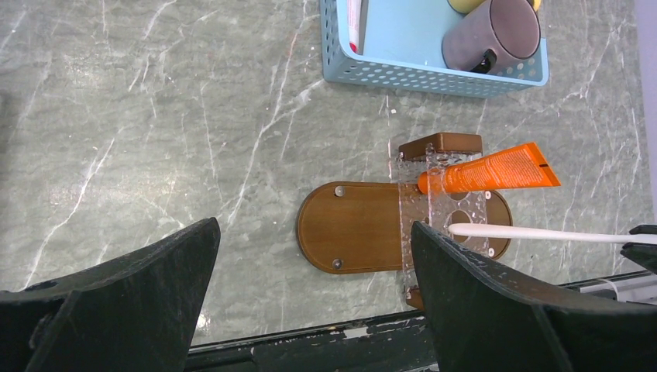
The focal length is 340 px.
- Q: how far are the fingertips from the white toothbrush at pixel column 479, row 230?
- 9.5 inches
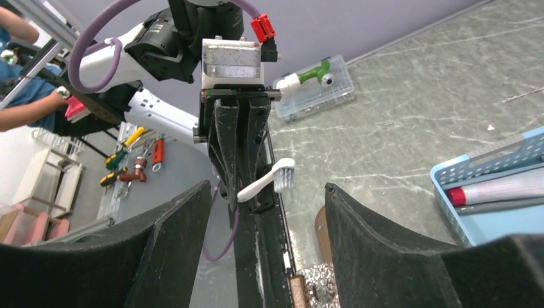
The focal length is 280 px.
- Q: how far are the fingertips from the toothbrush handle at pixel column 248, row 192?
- 6.0 inches
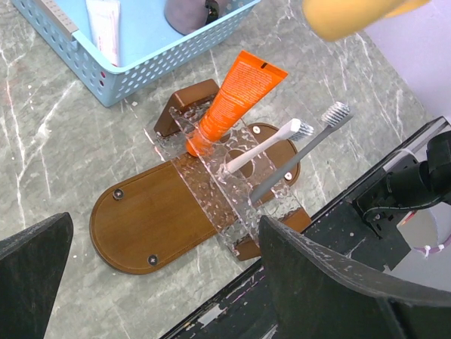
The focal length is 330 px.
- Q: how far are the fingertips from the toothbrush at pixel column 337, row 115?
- 7.1 inches
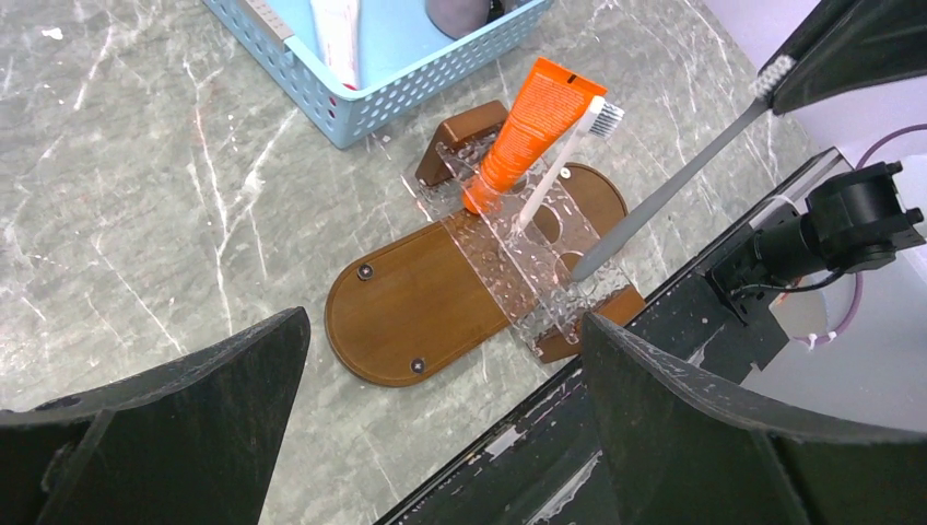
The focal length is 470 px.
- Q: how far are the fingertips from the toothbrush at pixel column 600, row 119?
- 5.7 inches
